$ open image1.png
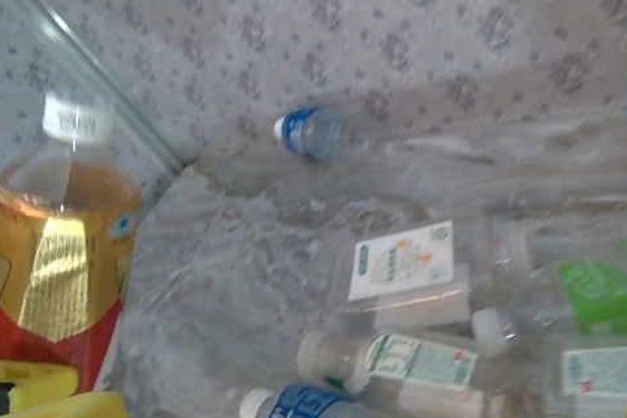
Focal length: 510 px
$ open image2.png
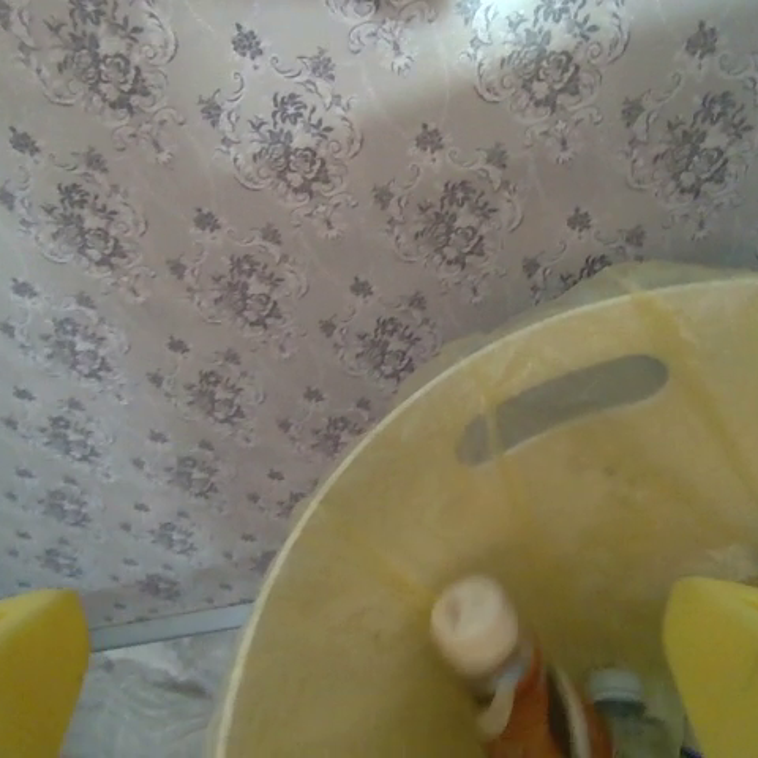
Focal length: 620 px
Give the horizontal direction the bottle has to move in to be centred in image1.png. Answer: right
